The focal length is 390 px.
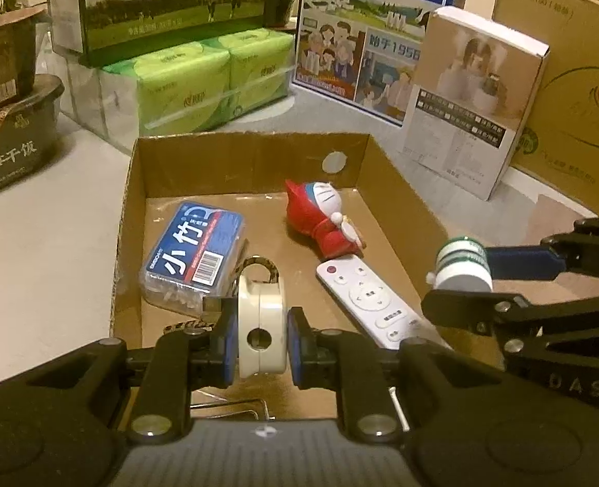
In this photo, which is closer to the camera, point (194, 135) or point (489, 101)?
point (194, 135)

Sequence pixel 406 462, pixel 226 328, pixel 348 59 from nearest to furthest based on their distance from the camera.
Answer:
pixel 406 462 → pixel 226 328 → pixel 348 59

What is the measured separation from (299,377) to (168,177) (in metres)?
0.26

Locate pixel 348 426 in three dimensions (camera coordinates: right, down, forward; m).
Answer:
(0.009, 0.033, 0.063)

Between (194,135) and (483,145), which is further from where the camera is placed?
(483,145)

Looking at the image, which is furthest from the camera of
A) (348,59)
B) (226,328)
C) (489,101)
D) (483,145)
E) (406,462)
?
(348,59)

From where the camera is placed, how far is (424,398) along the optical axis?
7.7cm

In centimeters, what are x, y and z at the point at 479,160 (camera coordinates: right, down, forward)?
(20.2, -8.9, 38.7)

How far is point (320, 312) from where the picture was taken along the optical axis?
26.6 cm

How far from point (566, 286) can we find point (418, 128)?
0.24 meters

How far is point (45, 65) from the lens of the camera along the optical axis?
0.37 meters

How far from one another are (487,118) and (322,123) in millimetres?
212

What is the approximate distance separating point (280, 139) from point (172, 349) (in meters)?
0.26

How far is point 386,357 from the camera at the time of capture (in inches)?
3.93

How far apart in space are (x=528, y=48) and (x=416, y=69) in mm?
131

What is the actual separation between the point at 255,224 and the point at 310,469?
27.6 cm

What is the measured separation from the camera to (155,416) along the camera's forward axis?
0.204 feet

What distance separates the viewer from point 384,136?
0.48 m

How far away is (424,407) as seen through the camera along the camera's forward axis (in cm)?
7.6

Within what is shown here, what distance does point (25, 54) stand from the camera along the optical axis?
26.9cm

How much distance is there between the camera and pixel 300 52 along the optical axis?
1.759ft

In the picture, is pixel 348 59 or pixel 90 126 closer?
pixel 90 126

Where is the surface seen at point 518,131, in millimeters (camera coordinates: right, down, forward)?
(237, -114, 351)
